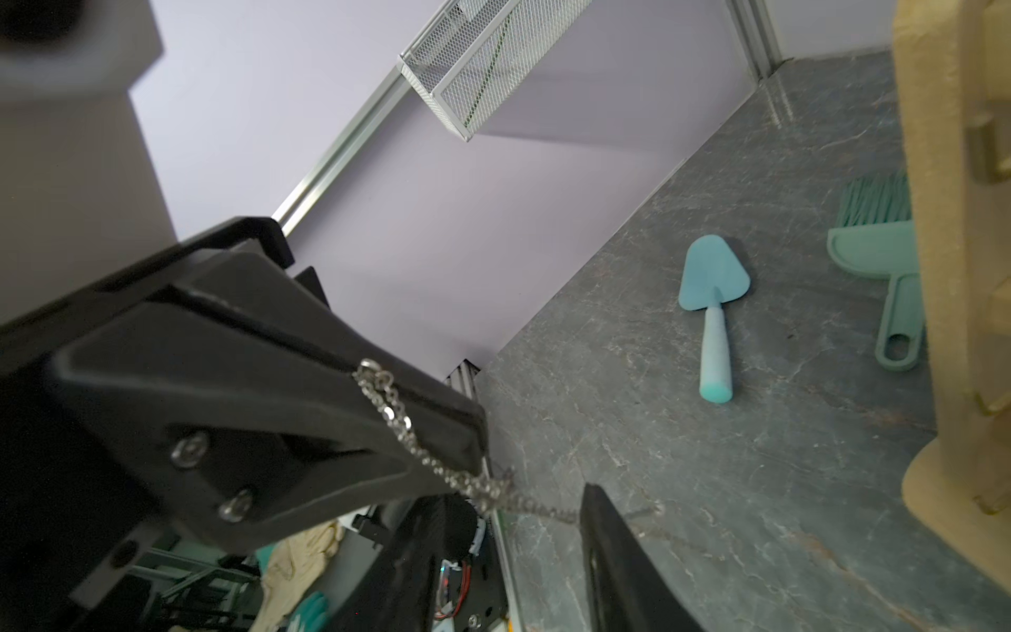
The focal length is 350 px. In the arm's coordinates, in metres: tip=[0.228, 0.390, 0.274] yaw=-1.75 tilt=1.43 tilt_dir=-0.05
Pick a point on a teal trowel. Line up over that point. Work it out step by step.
Teal trowel: at (711, 285)
Where the gripper would land: (510, 508)
Gap right in the picture ≈ 0.084 m
Gap up in the picture ≈ 0.288 m
Picture right, in the arm's axes = (cos(yaw), sin(yaw)) = (cos(-1.75), sin(-1.75)) = (-0.178, -0.984)
Picture up, in the arm's axes = (-sin(yaw), cos(yaw)) = (0.984, -0.178)
Move = gap right · picture right + gap up · picture up = 0.084 · (-0.178, -0.984) + 0.288 · (0.984, -0.178) = (0.268, -0.134) m
New position = tip + move = (0.228, 0.390) + (0.268, -0.134) = (0.496, 0.256) m
Length of the move = √(0.268² + (-0.134)²) = 0.300 m
Lined up before the move (within 0.02 m)? 0.300 ≥ 0.02, so no
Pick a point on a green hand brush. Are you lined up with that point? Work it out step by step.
Green hand brush: at (876, 262)
Where the gripper would land: (510, 508)
Gap right in the picture ≈ 0.194 m
Gap up in the picture ≈ 0.218 m
Picture right, in the arm's axes = (cos(yaw), sin(yaw)) = (cos(-1.75), sin(-1.75)) = (-0.178, -0.984)
Picture up, in the arm's axes = (-sin(yaw), cos(yaw)) = (0.984, -0.178)
Move = gap right · picture right + gap up · picture up = 0.194 · (-0.178, -0.984) + 0.218 · (0.984, -0.178) = (0.180, -0.230) m
New position = tip + move = (0.228, 0.390) + (0.180, -0.230) = (0.408, 0.160) m
Length of the move = √(0.180² + (-0.230)²) = 0.292 m
Lined up (within 0.02 m)? 0.292 ≥ 0.02, so no
